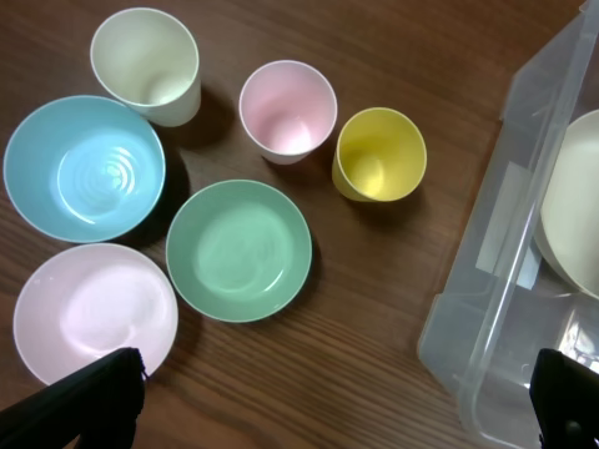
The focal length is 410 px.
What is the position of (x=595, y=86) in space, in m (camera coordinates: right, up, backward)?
(0.317, 0.148, -0.401)

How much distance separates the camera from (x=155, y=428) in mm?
370

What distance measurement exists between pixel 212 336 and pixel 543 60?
0.403m

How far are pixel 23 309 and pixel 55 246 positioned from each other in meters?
0.063

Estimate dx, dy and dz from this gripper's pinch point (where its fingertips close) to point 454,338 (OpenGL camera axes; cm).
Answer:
(12.0, -6.0, -22.7)

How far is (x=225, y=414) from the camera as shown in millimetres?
375

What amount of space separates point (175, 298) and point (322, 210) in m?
0.156

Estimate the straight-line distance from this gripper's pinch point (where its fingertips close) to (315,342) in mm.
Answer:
303

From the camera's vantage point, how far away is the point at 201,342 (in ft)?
1.243

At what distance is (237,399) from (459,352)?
20.5cm

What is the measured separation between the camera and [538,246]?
0.394 m

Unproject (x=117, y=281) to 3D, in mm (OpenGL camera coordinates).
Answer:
(-159, -50, -375)

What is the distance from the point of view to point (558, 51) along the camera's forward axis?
0.333m

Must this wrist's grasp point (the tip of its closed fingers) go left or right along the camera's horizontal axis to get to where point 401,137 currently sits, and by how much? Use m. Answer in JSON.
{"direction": "right", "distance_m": 0.081}

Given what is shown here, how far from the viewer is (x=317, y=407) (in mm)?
382

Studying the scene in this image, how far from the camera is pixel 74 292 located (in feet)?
1.212

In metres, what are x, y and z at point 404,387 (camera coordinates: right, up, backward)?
(0.104, -0.161, -0.390)

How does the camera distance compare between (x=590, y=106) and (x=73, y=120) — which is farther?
(x=590, y=106)

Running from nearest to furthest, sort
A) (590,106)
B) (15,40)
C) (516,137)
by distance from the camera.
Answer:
1. (516,137)
2. (15,40)
3. (590,106)

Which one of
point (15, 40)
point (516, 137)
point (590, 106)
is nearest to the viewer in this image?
point (516, 137)

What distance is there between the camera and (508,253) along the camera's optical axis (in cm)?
27.9

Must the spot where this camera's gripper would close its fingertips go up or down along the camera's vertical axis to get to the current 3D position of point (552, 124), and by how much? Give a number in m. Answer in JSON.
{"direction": "up", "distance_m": 0.110}

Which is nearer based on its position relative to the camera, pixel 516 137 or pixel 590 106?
pixel 516 137

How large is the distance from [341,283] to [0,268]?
29.9 cm

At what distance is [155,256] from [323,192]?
16.7 cm

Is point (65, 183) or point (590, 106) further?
point (590, 106)

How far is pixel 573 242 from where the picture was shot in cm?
39.1
